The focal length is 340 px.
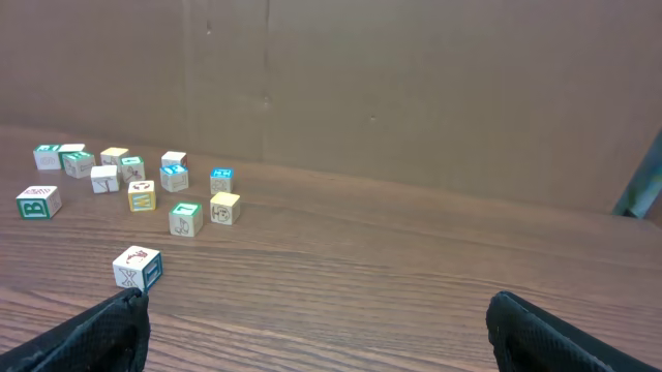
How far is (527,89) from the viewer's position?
1.809 ft

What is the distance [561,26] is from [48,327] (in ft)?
2.410

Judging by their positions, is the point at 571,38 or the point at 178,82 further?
the point at 178,82

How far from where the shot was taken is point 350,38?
0.545 m

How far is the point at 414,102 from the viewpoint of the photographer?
57.8 centimetres

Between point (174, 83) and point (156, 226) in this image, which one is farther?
point (174, 83)

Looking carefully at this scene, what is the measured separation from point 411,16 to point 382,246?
36.1 cm

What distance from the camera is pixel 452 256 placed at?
0.442m

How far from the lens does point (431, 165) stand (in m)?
0.622

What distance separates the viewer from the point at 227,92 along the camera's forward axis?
60.1cm

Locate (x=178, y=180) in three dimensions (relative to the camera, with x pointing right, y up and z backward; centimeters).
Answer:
(-22.5, 0.7, -50.3)

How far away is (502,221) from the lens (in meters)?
0.549

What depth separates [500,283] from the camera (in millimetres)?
403

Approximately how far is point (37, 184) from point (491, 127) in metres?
0.719

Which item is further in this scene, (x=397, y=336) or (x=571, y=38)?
(x=571, y=38)

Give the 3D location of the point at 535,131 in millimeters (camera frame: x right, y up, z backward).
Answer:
(360, 92, -579)

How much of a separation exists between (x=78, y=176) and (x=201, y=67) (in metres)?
0.262

